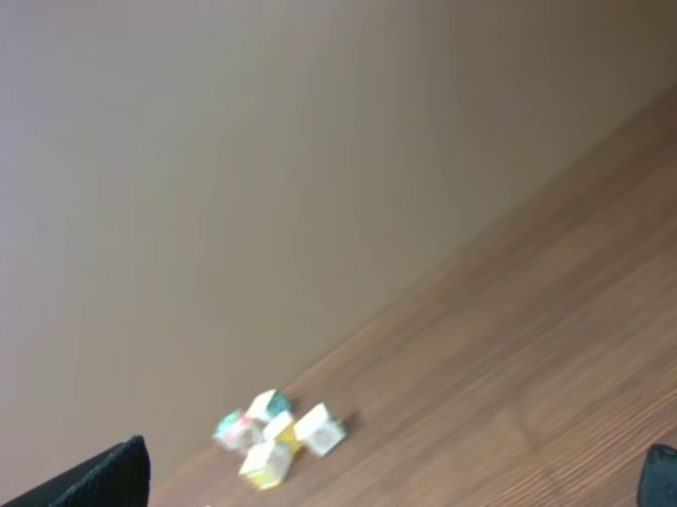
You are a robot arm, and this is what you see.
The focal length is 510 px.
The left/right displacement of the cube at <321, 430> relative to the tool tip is 2.7 in left.
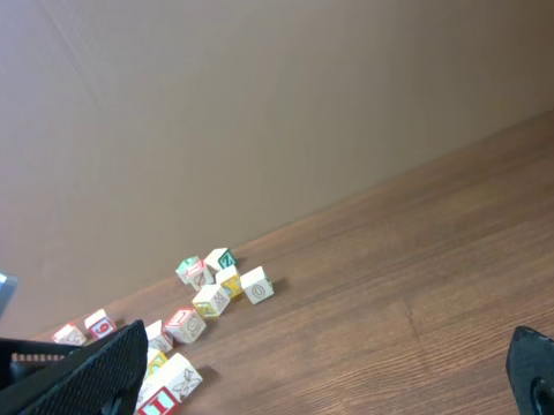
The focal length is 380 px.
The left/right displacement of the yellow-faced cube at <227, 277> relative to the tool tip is 5.3 in left.
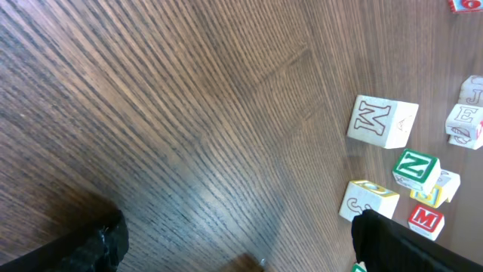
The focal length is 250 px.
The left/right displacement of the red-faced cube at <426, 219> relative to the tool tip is 9.6 in right.
